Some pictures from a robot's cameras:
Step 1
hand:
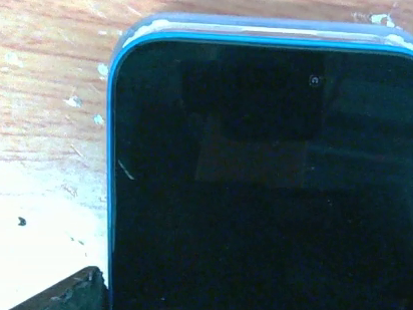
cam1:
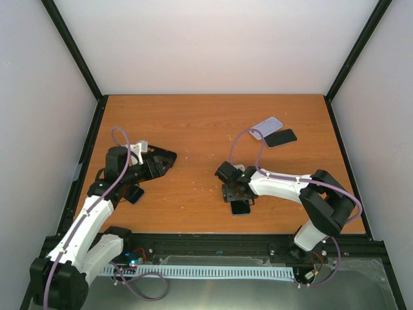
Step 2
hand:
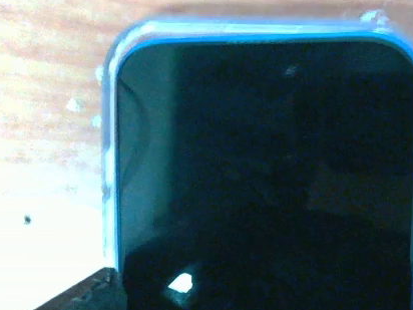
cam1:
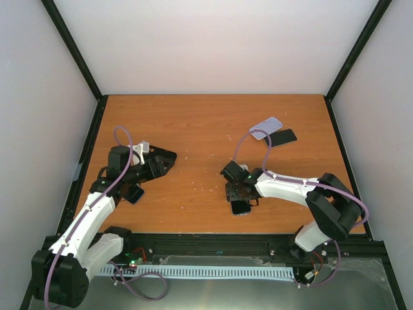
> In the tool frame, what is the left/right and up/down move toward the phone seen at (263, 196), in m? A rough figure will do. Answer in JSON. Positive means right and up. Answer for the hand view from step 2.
{"right_m": 0.00, "up_m": 0.02}
